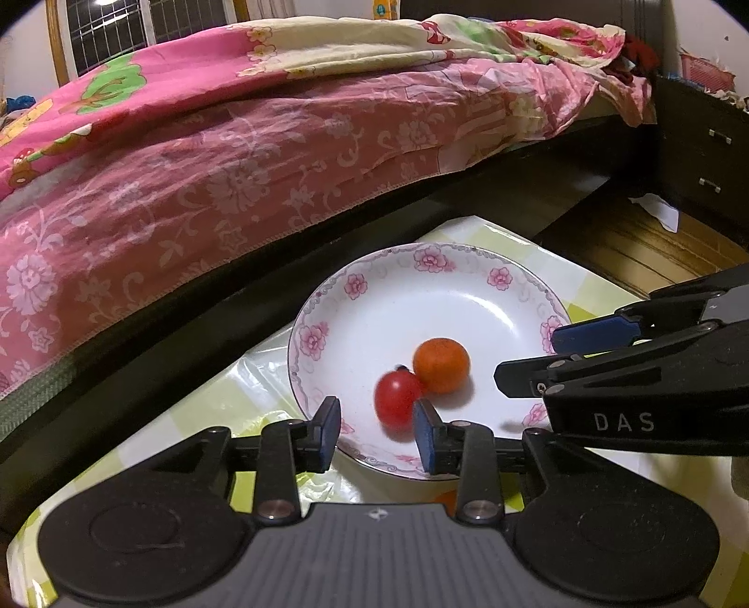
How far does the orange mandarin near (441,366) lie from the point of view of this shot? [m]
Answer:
About 0.198 m.
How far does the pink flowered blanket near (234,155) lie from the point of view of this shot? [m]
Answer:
About 0.201 m.
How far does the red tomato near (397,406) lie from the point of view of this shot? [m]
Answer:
About 0.186 m.
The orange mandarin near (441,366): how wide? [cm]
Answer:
About 3.5 cm.
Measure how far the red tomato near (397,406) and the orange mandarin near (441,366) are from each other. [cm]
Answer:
About 3.5 cm.
